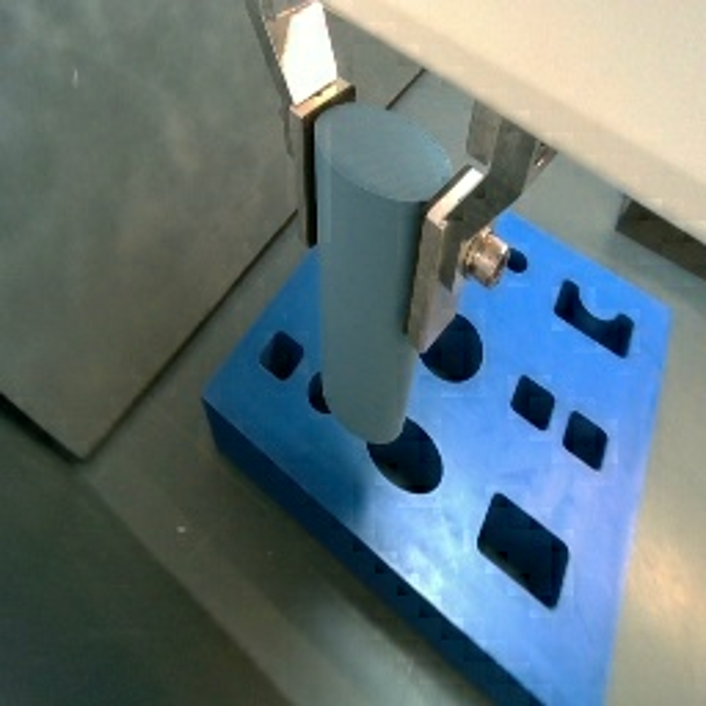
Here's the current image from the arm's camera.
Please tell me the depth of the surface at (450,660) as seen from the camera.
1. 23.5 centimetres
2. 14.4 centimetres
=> 1.
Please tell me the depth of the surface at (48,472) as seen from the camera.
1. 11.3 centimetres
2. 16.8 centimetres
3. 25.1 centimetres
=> 3.
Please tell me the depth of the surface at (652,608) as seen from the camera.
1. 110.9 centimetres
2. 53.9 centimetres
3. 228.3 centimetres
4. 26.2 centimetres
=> 4.
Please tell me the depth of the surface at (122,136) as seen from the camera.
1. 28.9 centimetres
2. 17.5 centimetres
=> 1.
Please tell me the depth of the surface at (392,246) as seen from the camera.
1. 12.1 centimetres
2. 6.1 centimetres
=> 1.
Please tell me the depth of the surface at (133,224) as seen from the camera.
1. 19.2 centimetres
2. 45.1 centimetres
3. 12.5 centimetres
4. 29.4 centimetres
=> 4.
